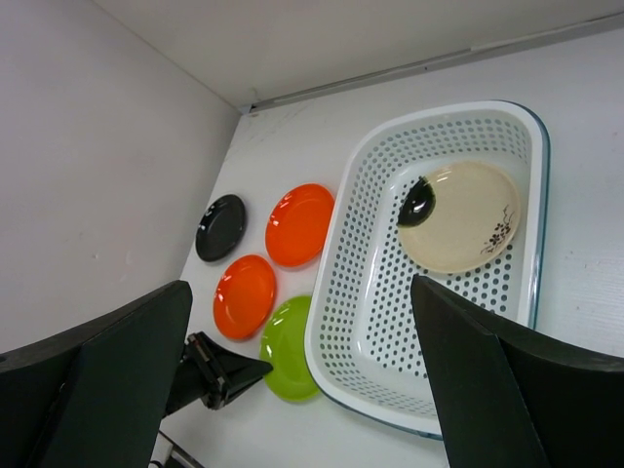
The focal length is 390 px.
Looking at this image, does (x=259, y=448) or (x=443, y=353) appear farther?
(x=259, y=448)

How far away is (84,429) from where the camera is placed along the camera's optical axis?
8.0cm

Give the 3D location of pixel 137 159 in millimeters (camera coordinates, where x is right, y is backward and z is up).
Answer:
(-374, -814, 165)

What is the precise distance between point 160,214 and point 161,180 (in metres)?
0.076

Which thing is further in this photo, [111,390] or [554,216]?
[554,216]

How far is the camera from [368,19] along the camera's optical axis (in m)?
0.599

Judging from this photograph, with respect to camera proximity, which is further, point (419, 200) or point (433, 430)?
point (419, 200)

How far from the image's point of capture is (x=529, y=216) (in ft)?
1.175

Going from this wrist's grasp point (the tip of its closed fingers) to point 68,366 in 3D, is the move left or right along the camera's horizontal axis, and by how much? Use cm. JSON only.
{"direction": "left", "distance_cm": 4.3}

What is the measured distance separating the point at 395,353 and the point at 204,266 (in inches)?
18.49

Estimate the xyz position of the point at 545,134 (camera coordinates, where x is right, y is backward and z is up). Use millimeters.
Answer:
(233, -383, 103)

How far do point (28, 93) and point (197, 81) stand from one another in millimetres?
350

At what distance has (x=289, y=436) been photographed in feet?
1.754

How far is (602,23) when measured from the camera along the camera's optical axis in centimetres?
47.4

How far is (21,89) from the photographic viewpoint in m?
0.663

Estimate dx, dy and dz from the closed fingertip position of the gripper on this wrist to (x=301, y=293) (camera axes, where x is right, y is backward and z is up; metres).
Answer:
(-0.014, -0.463, -0.071)

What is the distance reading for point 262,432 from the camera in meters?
0.564

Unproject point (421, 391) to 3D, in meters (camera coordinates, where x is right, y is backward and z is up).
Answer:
(0.122, -0.432, -0.174)

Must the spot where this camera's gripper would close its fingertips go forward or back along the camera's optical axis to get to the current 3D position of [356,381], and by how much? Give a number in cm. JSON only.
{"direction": "forward", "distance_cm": 30.0}

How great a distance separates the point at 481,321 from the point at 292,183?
2.111 feet

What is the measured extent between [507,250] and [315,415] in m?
0.327

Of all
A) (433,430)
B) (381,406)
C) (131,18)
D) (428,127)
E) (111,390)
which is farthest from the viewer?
(131,18)

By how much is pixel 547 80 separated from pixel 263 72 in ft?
1.768

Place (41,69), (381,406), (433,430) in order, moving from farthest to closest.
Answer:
(41,69), (381,406), (433,430)

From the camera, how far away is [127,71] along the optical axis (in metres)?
0.793

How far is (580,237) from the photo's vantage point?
403mm

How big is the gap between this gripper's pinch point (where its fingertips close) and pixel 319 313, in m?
0.336
